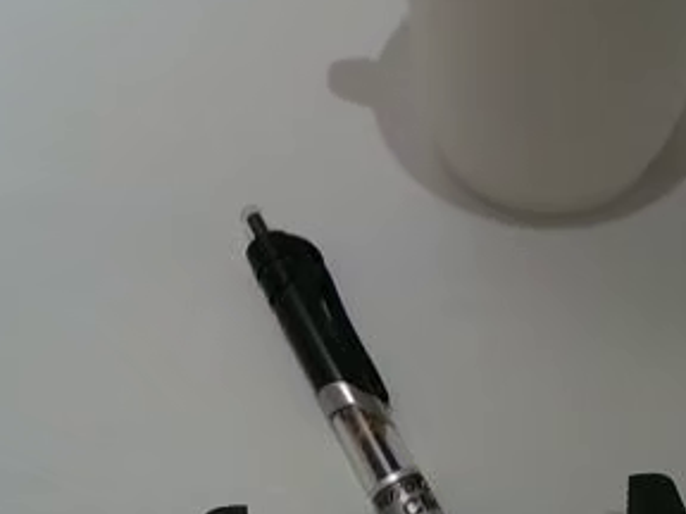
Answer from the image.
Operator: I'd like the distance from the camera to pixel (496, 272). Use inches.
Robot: roughly 9.1 in
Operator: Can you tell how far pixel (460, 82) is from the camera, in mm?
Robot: roughly 203 mm
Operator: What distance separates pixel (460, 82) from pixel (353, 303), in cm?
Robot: roughly 6.0 cm
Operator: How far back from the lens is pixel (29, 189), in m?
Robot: roughly 0.254 m
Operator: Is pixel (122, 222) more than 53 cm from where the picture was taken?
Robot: no
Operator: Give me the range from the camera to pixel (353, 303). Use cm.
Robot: roughly 22.8 cm
